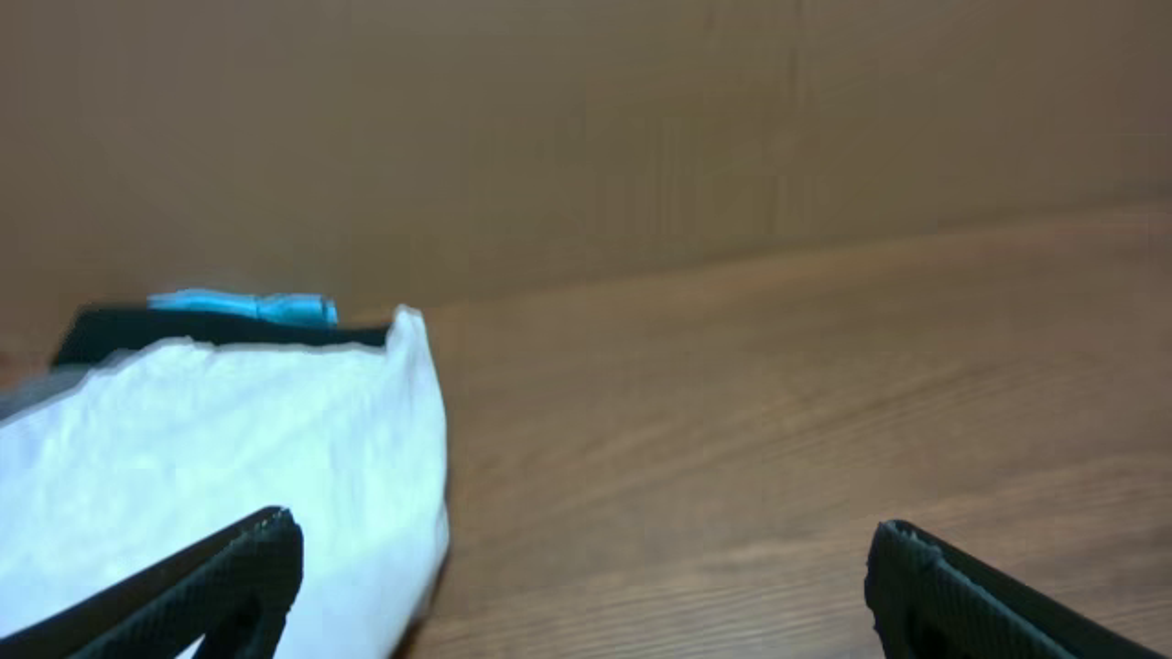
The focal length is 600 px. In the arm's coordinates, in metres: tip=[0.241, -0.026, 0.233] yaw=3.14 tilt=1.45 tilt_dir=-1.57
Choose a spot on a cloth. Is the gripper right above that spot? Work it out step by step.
Cloth: at (196, 436)
Where the gripper would land: below the picture
Error right in the picture ≈ -0.269 m
Error up in the picture ≈ 0.234 m
Picture right, in the arm's axes = (cos(yaw), sin(yaw)) = (cos(3.14), sin(3.14)) = (-1.000, 0.002)
Picture up, in the arm's axes = (-sin(yaw), cos(yaw)) = (-0.002, -1.000)
Move = error right · picture right + error up · picture up = -0.269 · (-1.000, 0.002) + 0.234 · (-0.002, -1.000) = (0.269, -0.235) m
Goal = tip + move = (0.241, -0.026) + (0.269, -0.235) = (0.510, -0.261) m
Length of the move = √(0.269² + (-0.235)²) = 0.357 m
Lined up (within 0.02 m)? 0.357 ≥ 0.02, so no
